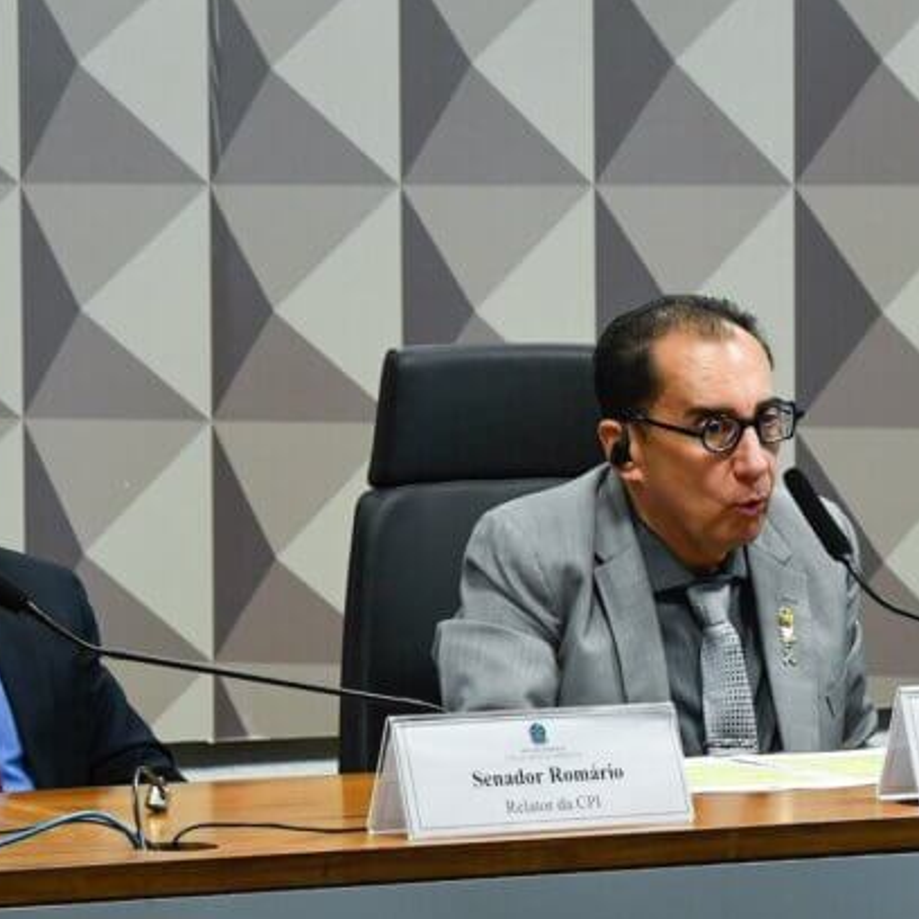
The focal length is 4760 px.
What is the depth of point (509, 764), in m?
3.832
